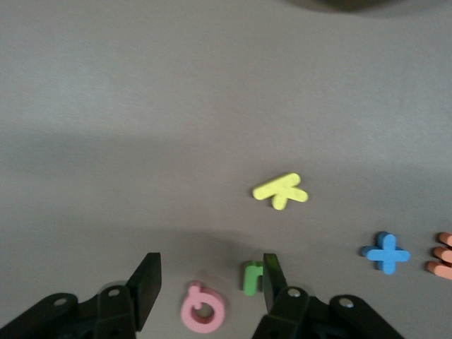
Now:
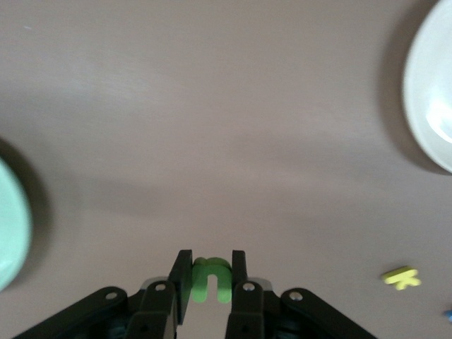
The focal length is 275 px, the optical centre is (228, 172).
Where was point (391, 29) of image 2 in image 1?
out of view
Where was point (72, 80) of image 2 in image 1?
out of view
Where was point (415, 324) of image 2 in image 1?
[317, 272]
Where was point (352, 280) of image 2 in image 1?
[205, 200]
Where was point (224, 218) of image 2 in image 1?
out of view
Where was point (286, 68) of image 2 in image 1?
out of view
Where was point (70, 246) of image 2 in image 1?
out of view
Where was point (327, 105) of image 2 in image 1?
out of view
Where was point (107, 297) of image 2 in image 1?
on the gripper
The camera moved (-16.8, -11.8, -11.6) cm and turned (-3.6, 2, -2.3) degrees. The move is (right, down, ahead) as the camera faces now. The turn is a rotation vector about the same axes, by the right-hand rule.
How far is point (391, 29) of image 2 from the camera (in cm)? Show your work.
Same point in image 1: out of view, so can't triangulate
Estimated depth ≈ 26.5 cm
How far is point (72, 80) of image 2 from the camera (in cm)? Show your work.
Same point in image 1: out of view, so can't triangulate
Estimated depth ≈ 27.3 cm
